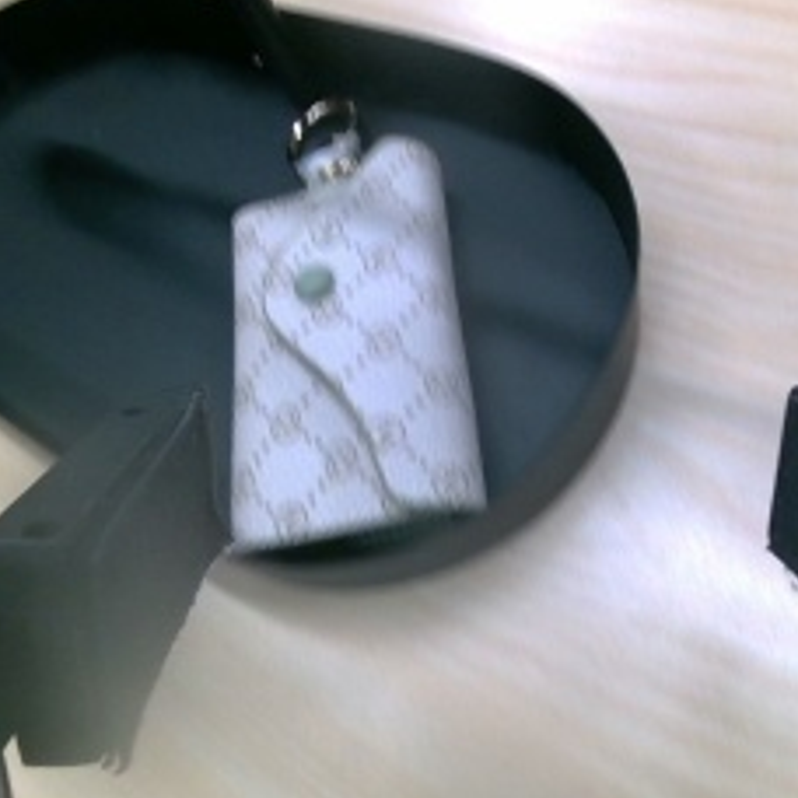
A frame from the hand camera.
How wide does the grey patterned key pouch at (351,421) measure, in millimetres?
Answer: about 57 mm
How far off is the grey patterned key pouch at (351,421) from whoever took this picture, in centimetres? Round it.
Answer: about 18 cm
